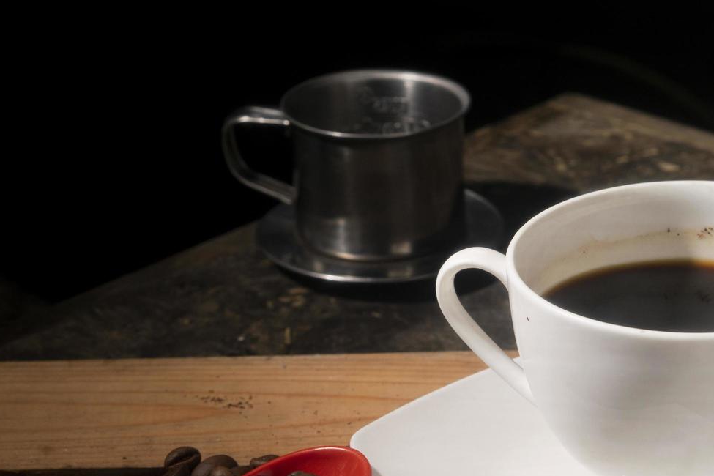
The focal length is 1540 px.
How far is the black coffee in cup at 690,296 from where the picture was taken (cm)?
37.0cm
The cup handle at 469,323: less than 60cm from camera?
yes
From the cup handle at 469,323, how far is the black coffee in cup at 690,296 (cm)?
5.3cm
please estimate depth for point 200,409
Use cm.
43.2cm
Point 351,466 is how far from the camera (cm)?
37.7cm
